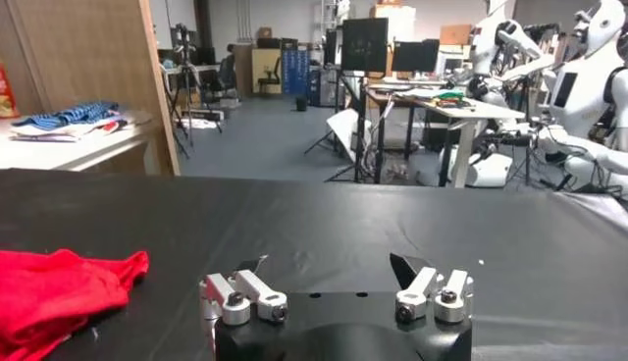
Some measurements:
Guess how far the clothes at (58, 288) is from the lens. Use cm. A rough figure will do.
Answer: It's roughly 33 centimetres from the lens.
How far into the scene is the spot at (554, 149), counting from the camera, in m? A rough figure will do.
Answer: Roughly 1.34 metres from the viewpoint.
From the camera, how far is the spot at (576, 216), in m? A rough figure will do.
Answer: About 0.54 metres.
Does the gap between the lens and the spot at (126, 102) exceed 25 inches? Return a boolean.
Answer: True
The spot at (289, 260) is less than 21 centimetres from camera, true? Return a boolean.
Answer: False
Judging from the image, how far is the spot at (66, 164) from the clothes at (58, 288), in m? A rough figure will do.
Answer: I'd say 0.65 metres.
